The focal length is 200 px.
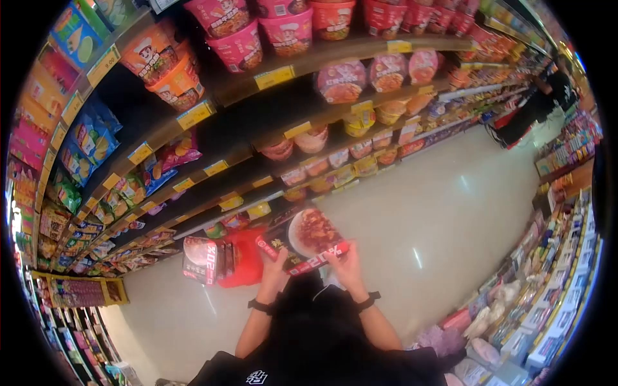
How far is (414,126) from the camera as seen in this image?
103.5cm

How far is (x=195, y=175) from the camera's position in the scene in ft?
2.049

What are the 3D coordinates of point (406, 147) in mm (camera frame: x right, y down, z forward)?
(742, -306, 1323)

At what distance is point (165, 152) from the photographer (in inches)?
22.08

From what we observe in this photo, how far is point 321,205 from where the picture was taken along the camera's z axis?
4.899 ft

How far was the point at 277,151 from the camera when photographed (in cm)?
79.2

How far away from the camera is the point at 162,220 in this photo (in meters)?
0.894

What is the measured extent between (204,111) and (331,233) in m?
0.401

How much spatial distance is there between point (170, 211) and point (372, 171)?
1.370 meters

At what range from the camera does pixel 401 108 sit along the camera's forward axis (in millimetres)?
769

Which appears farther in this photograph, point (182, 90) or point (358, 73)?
point (358, 73)

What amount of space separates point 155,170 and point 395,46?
2.841ft

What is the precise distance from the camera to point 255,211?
1.304 meters

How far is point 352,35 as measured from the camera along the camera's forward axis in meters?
0.365

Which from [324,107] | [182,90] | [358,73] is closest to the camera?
[182,90]

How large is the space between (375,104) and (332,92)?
24.4 centimetres

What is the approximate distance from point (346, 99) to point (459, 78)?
67.4 centimetres

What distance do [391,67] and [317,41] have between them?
30.7 centimetres

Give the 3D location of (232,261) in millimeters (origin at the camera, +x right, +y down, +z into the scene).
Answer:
(-328, 319, 788)

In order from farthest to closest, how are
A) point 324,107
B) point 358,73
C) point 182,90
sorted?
point 324,107
point 358,73
point 182,90

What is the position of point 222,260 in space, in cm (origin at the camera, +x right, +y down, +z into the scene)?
(-33.6, 28.5, 70.1)
